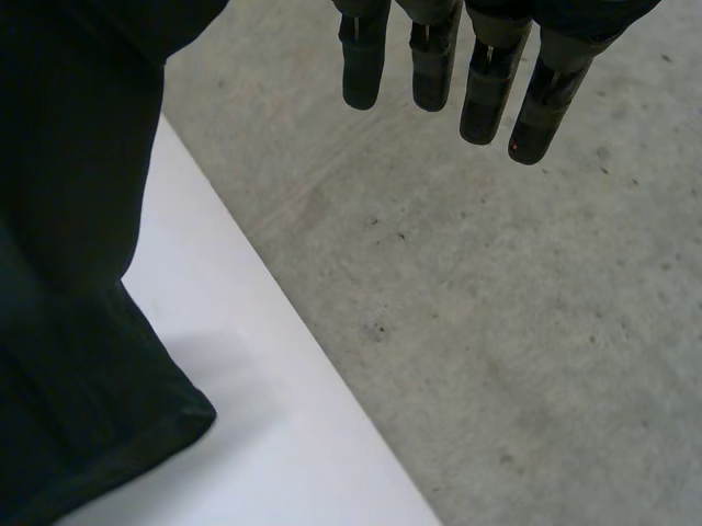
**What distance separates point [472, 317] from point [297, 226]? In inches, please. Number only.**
9.9

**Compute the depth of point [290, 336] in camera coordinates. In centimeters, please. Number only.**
50.2

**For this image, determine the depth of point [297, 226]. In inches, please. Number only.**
22.8

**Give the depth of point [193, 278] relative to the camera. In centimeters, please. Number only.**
41.5

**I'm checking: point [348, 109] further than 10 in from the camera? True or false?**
True.

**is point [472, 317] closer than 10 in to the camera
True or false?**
False.

